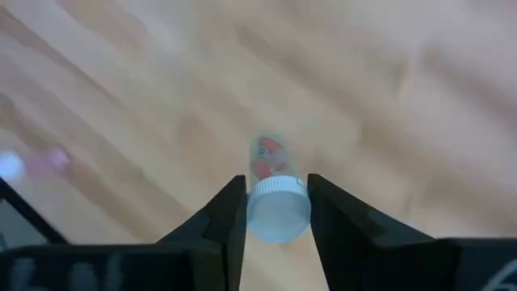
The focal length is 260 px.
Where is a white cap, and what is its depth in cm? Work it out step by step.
Pixel: (279, 201)
Opposite edges: (279, 175), (279, 242)
Span in pixels = 242 - 175 = 67 px
Actual span ≈ 2.5 cm
Distance = focal length × actual span / span in pixels = 260 × 2.5 / 67 = 9.7 cm
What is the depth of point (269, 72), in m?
0.258
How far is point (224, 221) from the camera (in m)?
0.068
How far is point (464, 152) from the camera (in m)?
0.219
